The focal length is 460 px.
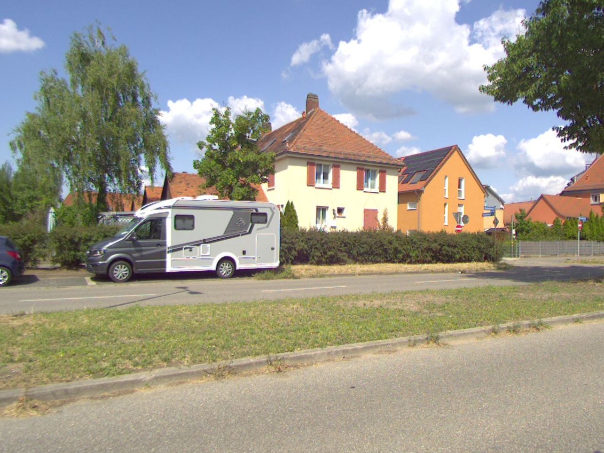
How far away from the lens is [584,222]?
125ft

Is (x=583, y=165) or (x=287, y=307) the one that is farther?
(x=583, y=165)

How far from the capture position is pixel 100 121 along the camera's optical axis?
2652 cm

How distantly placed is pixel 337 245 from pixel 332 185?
8.83m

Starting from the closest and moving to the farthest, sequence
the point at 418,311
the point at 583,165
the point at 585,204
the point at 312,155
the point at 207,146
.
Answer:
1. the point at 418,311
2. the point at 207,146
3. the point at 312,155
4. the point at 585,204
5. the point at 583,165

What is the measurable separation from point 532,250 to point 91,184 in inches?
1234

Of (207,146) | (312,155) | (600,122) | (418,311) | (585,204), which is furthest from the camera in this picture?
(585,204)

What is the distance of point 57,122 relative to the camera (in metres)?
26.1

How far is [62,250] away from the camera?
675 inches

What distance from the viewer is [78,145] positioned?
2776 centimetres

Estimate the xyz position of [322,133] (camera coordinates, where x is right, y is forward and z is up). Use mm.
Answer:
(1405, 31965, 6156)

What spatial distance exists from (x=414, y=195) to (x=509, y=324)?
1701 inches

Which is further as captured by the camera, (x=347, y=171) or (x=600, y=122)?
(x=347, y=171)

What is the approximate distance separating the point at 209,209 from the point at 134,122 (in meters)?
14.8

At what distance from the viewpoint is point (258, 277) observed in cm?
1651

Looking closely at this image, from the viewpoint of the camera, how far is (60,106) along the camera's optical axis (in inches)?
1057

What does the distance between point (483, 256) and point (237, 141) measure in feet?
50.7

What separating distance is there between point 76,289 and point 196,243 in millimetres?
5125

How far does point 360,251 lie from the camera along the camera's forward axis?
22.7 meters

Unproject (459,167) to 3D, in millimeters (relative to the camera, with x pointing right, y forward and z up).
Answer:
(17396, 50853, 6285)

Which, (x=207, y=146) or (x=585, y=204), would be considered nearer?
(x=207, y=146)

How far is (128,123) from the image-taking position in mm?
28224

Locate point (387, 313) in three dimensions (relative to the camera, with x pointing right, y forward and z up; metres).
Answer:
(1.34, 7.22, -1.31)
